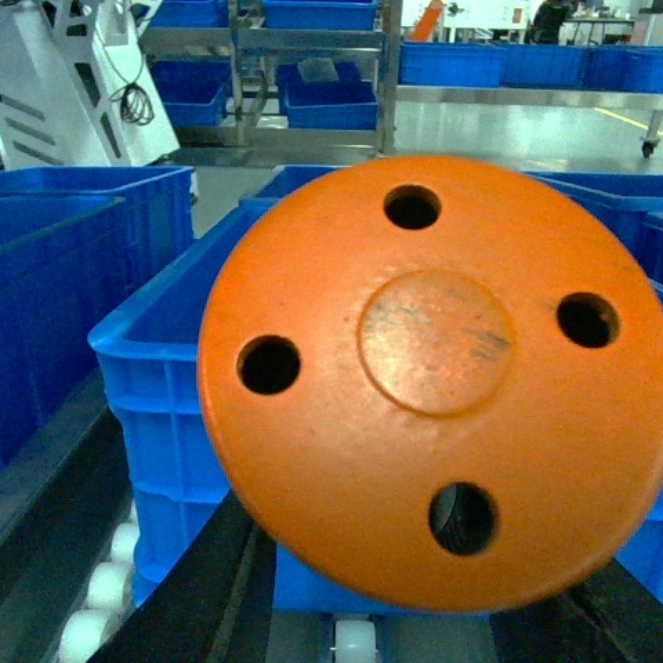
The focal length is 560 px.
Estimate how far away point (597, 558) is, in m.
0.066
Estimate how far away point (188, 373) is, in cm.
24.4
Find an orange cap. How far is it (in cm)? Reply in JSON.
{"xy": [438, 381], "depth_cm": 7.2}
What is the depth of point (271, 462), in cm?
7.1
